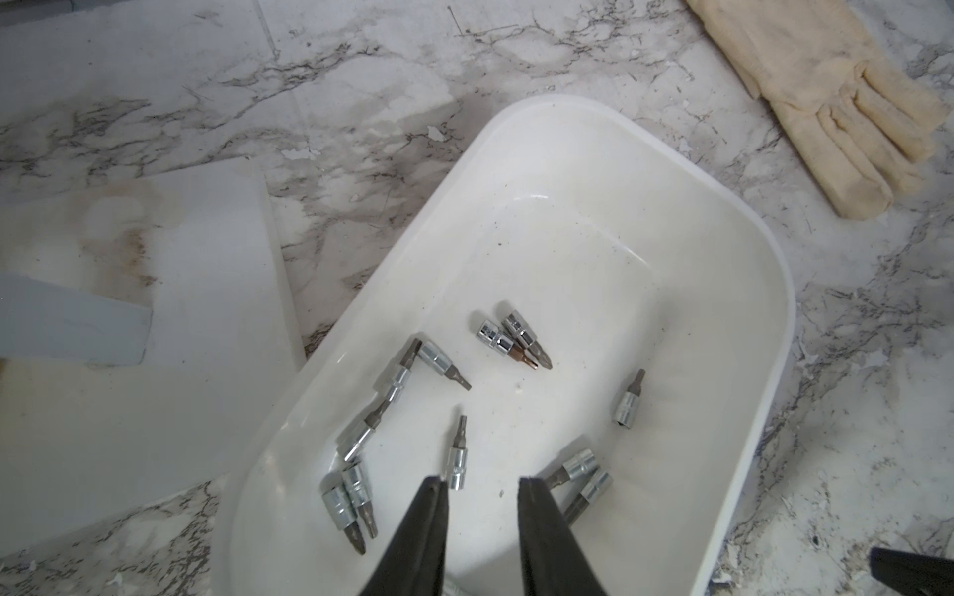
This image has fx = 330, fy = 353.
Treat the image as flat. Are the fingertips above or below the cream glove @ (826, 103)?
below
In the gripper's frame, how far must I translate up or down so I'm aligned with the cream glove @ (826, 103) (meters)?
up by 0.102 m
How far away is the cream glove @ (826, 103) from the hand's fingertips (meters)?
0.364 m
